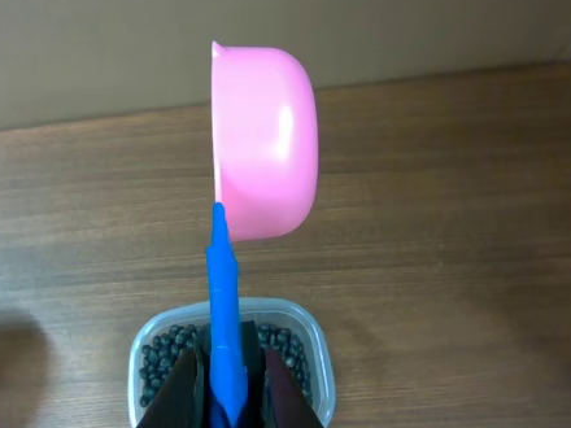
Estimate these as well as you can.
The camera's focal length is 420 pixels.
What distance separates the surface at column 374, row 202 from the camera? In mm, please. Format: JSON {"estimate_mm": 486}
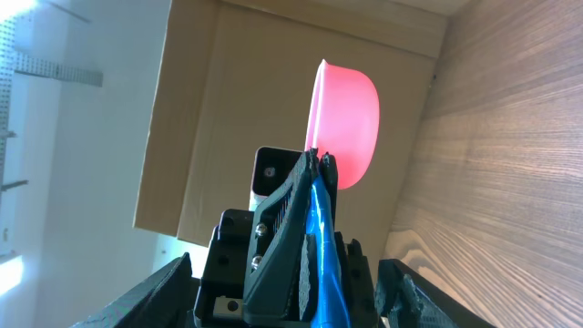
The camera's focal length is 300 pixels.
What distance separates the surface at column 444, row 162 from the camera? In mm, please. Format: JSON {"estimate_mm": 618}
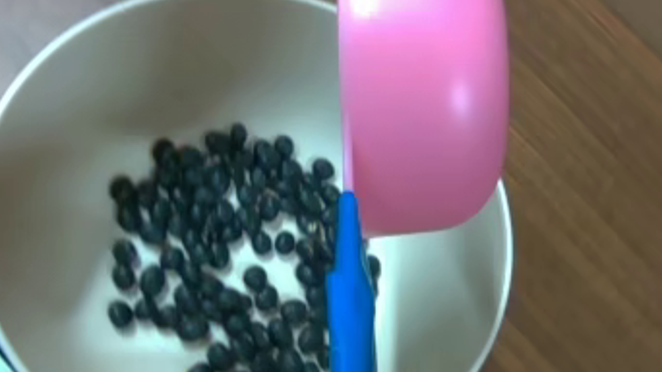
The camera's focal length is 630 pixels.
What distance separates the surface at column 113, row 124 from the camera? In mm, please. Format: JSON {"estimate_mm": 240}
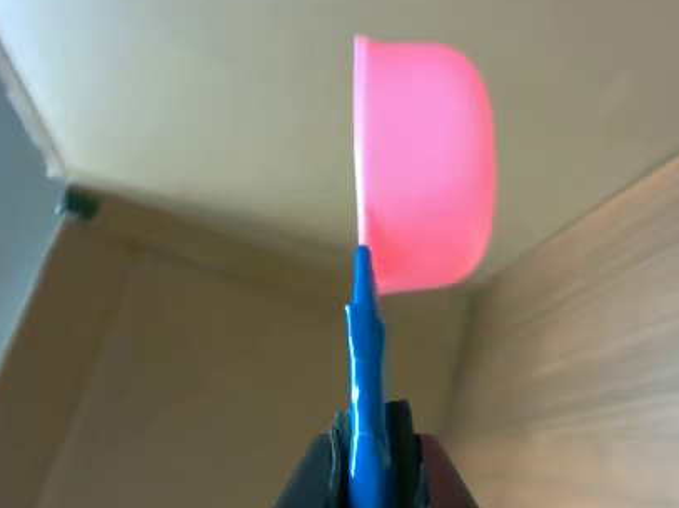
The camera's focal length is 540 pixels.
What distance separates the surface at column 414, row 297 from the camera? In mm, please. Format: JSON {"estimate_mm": 986}
